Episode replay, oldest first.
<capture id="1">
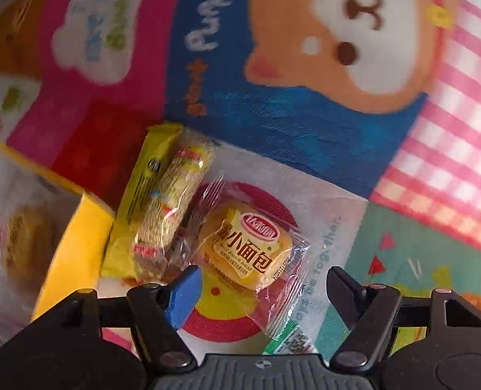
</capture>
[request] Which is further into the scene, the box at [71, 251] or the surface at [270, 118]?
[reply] the surface at [270, 118]
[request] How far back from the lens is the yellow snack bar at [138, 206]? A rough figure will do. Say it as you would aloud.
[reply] twenty-two centimetres
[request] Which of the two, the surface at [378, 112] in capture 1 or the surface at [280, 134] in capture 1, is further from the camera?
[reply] the surface at [280, 134] in capture 1
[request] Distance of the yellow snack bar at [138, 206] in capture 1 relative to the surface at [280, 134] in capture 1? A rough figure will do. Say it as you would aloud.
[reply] twelve centimetres
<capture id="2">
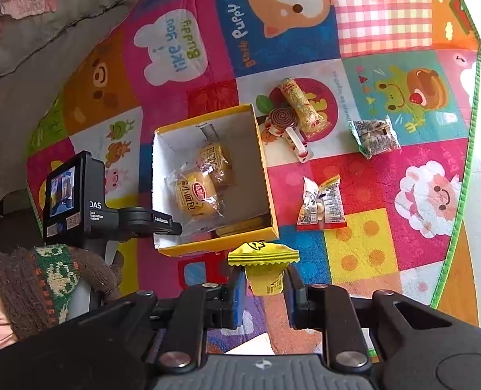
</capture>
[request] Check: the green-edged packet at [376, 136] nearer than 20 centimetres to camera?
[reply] no
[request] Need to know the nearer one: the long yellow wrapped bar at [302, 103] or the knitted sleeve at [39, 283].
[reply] the knitted sleeve
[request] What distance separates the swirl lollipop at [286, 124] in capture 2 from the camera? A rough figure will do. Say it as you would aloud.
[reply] forty-seven centimetres
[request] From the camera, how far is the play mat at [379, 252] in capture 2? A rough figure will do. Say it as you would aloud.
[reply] thirty-eight centimetres
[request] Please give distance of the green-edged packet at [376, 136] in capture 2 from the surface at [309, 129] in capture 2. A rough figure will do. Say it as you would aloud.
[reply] eleven centimetres
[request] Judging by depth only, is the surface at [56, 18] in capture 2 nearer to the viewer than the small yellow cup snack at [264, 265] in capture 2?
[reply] no
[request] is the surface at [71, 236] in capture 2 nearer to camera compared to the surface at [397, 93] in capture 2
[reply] yes
